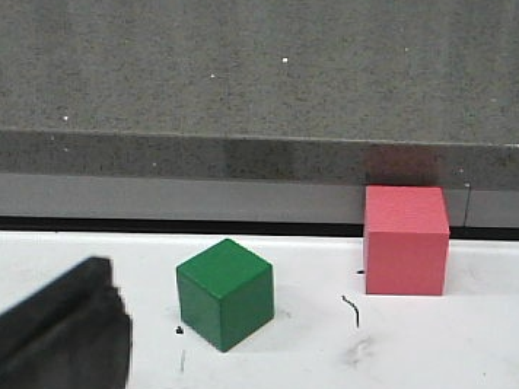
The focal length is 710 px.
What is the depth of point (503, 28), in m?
0.767
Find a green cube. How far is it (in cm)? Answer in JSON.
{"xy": [225, 281], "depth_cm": 47.3}
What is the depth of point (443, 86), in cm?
63.8
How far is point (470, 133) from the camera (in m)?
0.566
